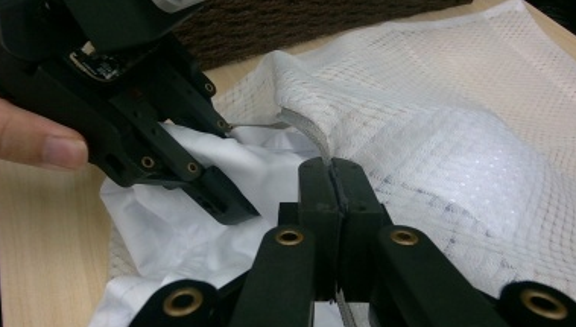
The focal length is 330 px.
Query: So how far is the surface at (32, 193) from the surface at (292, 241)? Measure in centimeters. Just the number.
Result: 23.3
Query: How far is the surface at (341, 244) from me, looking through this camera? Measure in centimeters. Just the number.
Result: 8.1
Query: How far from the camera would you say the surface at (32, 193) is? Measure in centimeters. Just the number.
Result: 22.8
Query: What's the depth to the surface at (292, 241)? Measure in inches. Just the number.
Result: 2.9
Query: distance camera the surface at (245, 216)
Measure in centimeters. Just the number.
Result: 17.2
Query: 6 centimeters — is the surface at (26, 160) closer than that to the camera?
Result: No
